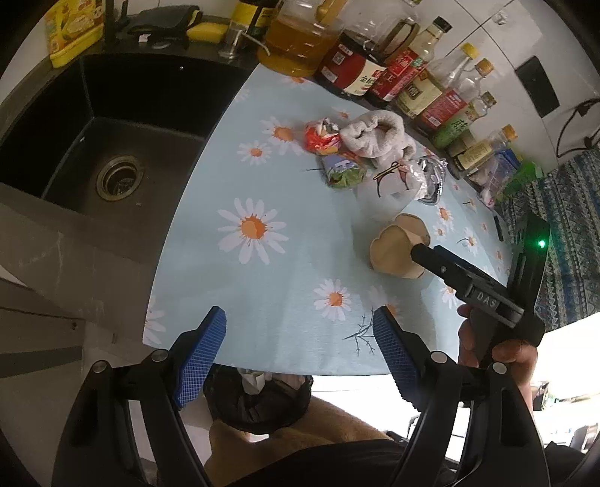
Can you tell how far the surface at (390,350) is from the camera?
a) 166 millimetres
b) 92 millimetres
b
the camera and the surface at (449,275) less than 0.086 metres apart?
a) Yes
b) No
b
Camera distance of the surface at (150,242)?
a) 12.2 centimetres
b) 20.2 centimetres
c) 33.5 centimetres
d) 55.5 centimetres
c
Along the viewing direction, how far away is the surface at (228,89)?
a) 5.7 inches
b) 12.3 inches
b
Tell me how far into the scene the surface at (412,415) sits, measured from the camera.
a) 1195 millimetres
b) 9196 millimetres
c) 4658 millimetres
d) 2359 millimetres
a
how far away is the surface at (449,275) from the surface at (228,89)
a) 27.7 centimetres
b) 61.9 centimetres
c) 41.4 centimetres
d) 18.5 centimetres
c
